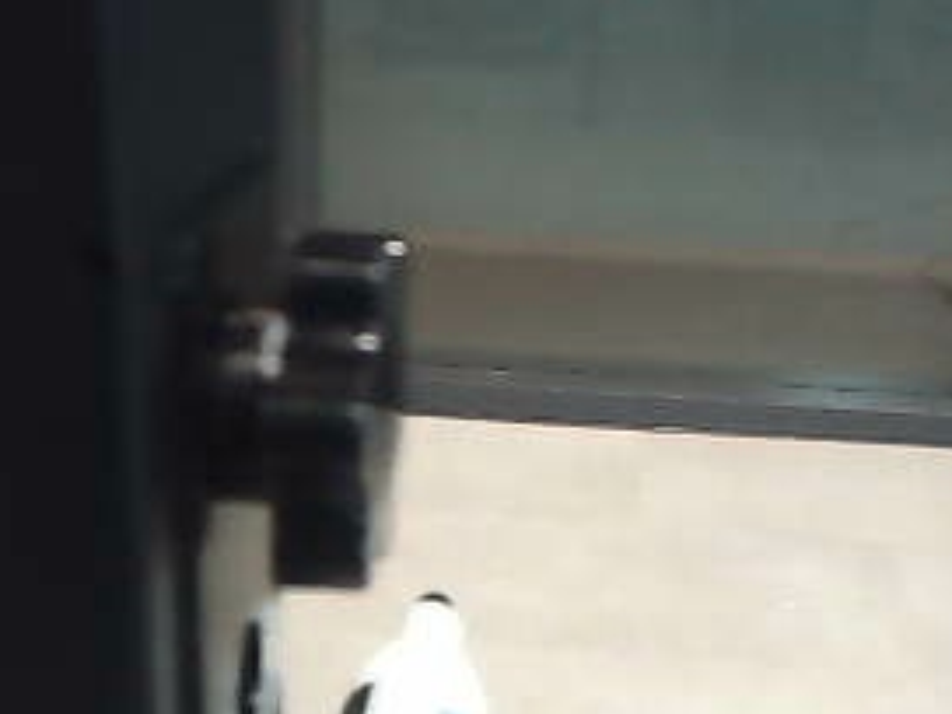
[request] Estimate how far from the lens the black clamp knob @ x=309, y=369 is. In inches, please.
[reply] 3.5 inches
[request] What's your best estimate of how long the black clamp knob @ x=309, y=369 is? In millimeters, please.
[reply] 20 millimeters
